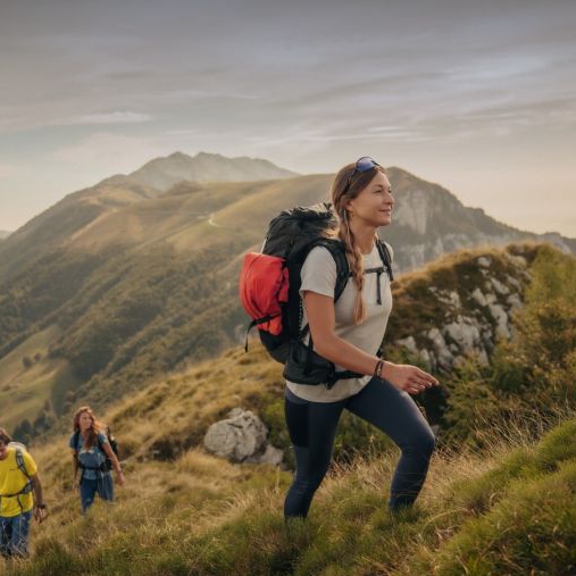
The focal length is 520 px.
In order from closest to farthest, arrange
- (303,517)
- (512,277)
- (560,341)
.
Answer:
(303,517) < (560,341) < (512,277)

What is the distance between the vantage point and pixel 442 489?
13.2 feet

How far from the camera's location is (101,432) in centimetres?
906

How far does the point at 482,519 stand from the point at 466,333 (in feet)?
57.9

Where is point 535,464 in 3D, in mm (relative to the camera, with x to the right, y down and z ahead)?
(1742, 1243, 3733)

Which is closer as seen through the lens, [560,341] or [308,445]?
[308,445]

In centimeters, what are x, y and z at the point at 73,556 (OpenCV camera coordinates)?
(-206, 257, 488)

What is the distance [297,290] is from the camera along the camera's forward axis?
351 centimetres

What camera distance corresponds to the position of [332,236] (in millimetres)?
3552

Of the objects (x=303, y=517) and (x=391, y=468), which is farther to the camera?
(x=391, y=468)

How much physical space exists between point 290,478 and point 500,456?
186 inches

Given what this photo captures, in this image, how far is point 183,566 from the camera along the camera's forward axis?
4.11m

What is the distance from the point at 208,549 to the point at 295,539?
2.69 ft

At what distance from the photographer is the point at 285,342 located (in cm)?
367

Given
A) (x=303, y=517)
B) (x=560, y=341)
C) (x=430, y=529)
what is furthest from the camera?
(x=560, y=341)

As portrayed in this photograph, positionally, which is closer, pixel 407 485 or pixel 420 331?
pixel 407 485

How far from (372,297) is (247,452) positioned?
10.5m

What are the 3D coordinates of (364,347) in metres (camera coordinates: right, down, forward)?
(0.53, 0.41, 3.66)

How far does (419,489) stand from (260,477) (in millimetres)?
4824

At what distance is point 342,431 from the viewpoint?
39.6 ft

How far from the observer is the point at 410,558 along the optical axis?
9.85 feet

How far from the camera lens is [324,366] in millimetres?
3481

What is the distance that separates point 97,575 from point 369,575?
257 centimetres
